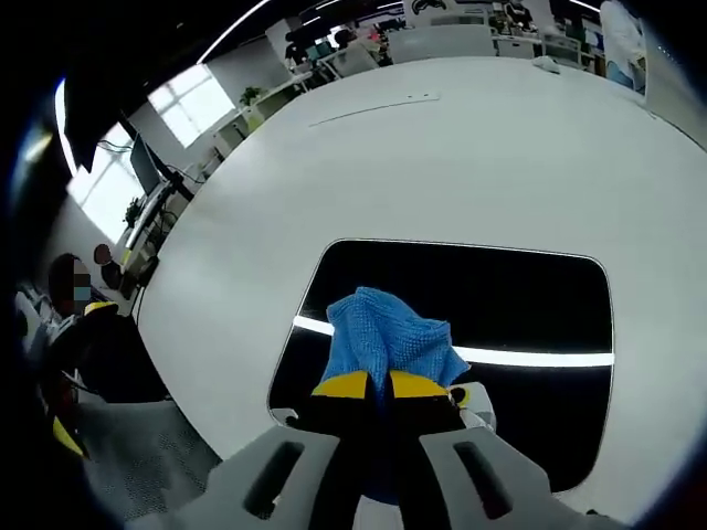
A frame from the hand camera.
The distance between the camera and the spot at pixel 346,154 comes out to 306 mm.
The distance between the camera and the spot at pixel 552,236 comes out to 138 mm.
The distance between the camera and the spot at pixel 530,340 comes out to 108 mm.
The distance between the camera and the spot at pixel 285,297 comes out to 201 mm.
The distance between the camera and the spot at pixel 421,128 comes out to 280 mm.
